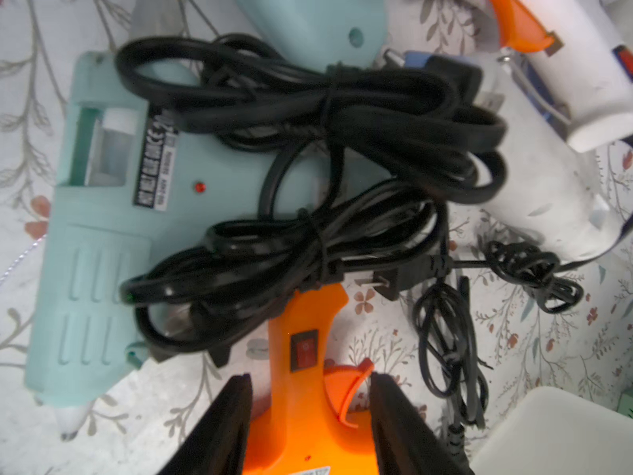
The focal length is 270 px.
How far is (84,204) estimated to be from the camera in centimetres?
7.0

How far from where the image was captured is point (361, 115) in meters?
0.069

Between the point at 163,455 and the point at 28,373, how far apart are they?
6.9cm

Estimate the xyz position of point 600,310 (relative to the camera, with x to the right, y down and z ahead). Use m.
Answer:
(0.260, 0.063, 0.254)

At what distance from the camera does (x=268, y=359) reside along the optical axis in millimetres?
126

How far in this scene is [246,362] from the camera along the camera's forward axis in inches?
4.78

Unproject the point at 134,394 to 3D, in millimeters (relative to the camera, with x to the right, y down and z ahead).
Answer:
(-73, 59, 105)

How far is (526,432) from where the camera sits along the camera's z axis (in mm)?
206

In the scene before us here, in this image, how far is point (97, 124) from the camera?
0.242 ft

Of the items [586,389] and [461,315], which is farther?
[586,389]

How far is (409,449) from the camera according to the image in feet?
0.208

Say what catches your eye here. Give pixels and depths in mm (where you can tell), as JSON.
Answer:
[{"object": "tangled cord", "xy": [256, 246]}, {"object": "pale-teal plastic glue gun", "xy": [104, 230], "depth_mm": 71}]

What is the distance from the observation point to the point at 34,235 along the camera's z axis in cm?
8.4

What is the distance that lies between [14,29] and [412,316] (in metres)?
0.186

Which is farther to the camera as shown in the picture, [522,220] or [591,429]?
[591,429]

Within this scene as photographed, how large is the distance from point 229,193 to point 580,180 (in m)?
0.158

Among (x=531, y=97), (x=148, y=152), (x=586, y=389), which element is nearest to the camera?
(x=148, y=152)

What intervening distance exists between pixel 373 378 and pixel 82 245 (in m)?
0.097
